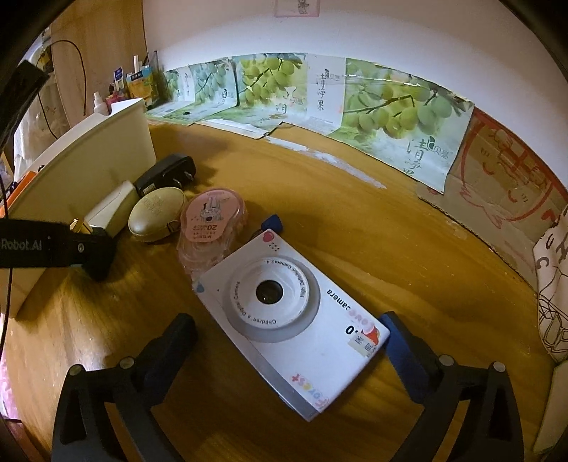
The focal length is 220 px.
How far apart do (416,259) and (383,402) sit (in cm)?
9.8

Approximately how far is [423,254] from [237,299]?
131 mm

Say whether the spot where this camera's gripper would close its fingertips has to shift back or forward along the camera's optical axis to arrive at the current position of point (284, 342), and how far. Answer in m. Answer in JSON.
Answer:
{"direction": "back", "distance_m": 0.041}

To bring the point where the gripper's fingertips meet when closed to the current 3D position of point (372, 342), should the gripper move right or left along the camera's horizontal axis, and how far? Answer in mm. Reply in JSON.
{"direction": "right", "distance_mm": 37}

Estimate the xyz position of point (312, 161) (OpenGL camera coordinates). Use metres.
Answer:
(0.025, 0.089, -0.206)

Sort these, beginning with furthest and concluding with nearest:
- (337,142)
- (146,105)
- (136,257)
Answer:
1. (146,105)
2. (337,142)
3. (136,257)

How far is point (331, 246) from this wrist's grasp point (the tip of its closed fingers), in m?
0.050

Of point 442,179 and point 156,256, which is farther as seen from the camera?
point 442,179

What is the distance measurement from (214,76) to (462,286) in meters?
0.492

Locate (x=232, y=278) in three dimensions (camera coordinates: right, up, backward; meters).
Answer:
(-0.027, -0.014, -0.105)

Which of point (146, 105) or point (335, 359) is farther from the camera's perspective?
point (146, 105)

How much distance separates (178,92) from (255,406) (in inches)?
25.02

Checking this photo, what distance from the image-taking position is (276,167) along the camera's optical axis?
199 mm

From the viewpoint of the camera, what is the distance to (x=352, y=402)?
0.286 ft

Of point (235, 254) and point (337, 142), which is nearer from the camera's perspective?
point (235, 254)

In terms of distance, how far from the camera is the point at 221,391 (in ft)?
0.298

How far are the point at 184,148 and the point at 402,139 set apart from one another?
0.269 m

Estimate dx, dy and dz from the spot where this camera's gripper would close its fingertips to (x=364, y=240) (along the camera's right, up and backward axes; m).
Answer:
(0.053, 0.044, -0.018)

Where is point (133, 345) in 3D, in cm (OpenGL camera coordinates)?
(-9.3, -5.7, -10.0)

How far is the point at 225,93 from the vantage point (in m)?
0.331

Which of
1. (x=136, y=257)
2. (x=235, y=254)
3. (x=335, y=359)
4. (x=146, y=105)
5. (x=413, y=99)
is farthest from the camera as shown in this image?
(x=146, y=105)

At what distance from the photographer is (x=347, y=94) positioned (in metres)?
0.218

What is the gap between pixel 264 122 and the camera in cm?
27.2

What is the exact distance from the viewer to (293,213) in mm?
162

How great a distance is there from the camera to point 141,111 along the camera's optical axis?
150 millimetres

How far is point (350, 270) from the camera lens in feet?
0.435

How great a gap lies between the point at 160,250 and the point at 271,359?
112mm
